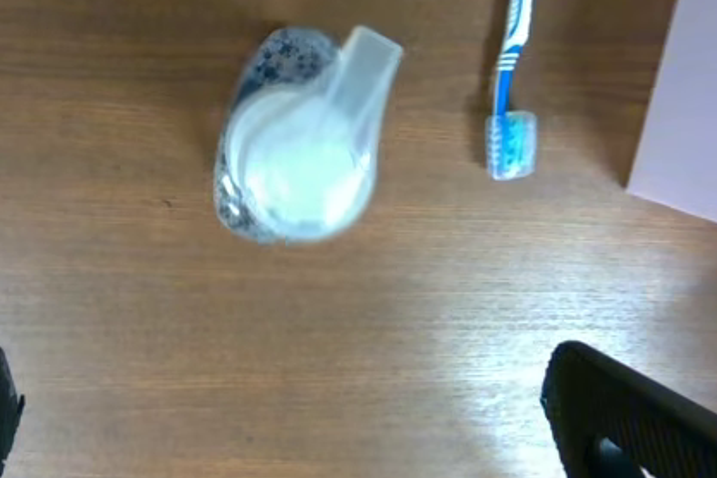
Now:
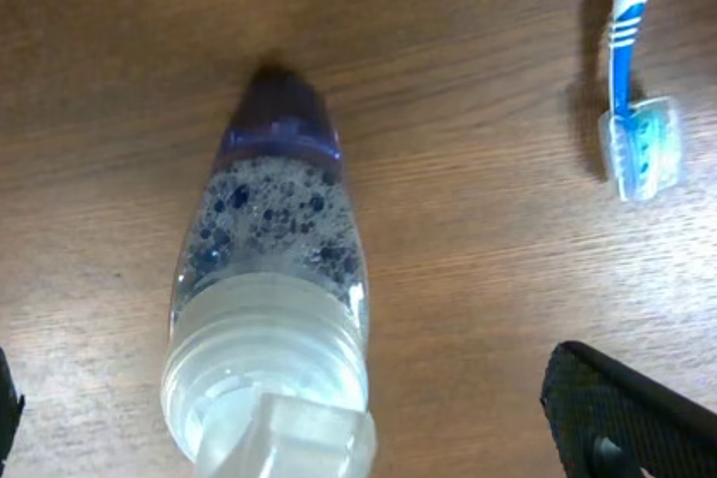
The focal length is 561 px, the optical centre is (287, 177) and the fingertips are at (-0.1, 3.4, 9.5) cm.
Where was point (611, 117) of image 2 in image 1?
[494, 117]
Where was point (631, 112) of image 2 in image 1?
[507, 114]
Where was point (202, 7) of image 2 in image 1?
out of view
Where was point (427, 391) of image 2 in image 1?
[335, 319]
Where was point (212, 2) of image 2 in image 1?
out of view
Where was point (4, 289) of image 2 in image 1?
[13, 160]
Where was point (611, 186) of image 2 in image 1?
[488, 172]
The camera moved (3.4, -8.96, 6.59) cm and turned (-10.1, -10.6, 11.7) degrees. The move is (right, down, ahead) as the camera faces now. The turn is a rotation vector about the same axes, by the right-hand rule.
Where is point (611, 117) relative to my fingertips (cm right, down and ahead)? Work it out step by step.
Same point in image 1: (494, 117)
Lens distortion: small
Corrected for the turn = (494, 117) rotated by (10.1, 10.6, -11.7) degrees = (604, -55)
Shift in y = -55 - 117 = -172 px
Pixels from centre = -55 - 177 = -232 px
Depth = (focal length · move down - pixels from centre · move ahead) / shift = (561 · (-8.96) - (-232) · 6.59) / (-172) = (-5026.56 - (-1528.88)) / (-172) = -3497.68 / (-172) = 20.3 cm
Right of the camera = (x - centre x) · depth / focal length = (611 - 287) · 20.3 / 561 = 11.7 cm
Down from the camera = (y - centre y) · depth / focal length = (117 - 177) · 20.3 / 561 = -2.2 cm
Offset = (right, down, depth) - fingertips = (11.7, -2.2, 20.3) - (-0.1, 3.4, 9.5) = (11.8, -5.6, 10.8) cm
Is that point where the fingertips would close? no
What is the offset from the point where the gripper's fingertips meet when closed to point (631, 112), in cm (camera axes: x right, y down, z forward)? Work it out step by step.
Same point in image 1: (507, 114)
Lens distortion: small
Corrected for the turn = (507, 114) rotated by (10.1, 10.6, -11.7) degrees = (620, -63)
Shift in y = -63 - 112 = -175 px
Pixels from centre = -63 - 177 = -240 px
Depth = (focal length · move down - pixels from centre · move ahead) / shift = (561 · (-8.96) - (-240) · 6.59) / (-175) = (-5026.56 - (-1581.6)) / (-175) = -3444.96 / (-175) = 19.7 cm
Right of the camera = (x - centre x) · depth / focal length = (631 - 287) · 19.7 / 561 = 12.1 cm
Down from the camera = (y - centre y) · depth / focal length = (112 - 177) · 19.7 / 561 = -2.3 cm
Offset = (right, down, depth) - fingertips = (12.1, -2.3, 19.7) - (-0.1, 3.4, 9.5) = (12.2, -5.7, 10.2) cm
Is that point where the fingertips would close? no
